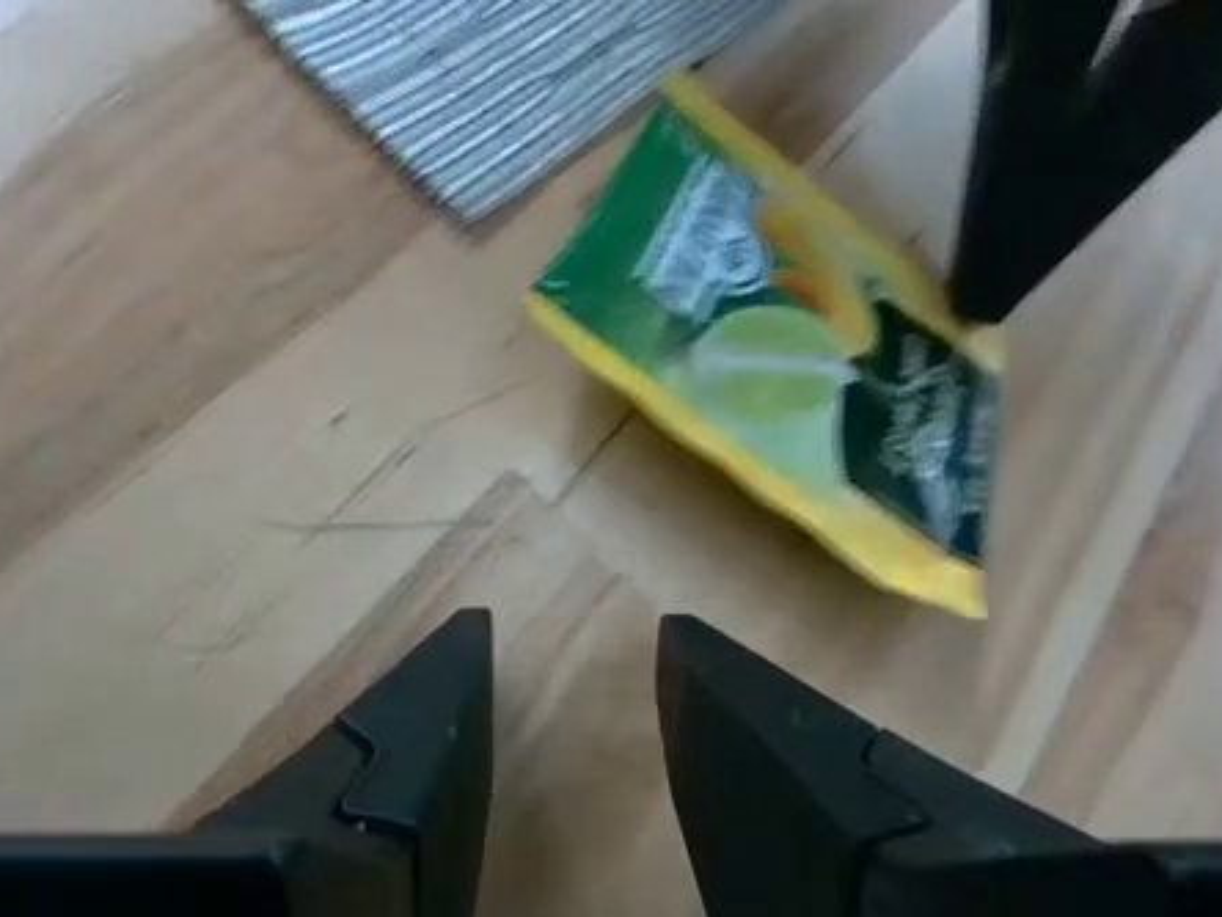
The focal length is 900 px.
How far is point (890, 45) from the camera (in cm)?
17.1
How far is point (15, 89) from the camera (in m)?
0.115
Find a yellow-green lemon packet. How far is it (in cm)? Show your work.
Location: (774, 334)
Endpoints: (602, 193), (986, 510)
Size in pixels = sqrt((986 - 602)**2 + (510 - 193)**2) = 498 px
True size ~ 7.4 cm
Distance from the camera = focal length * true size / size in pixels = 900 * 7.4 / 498 = 13.4 cm
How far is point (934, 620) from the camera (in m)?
0.138
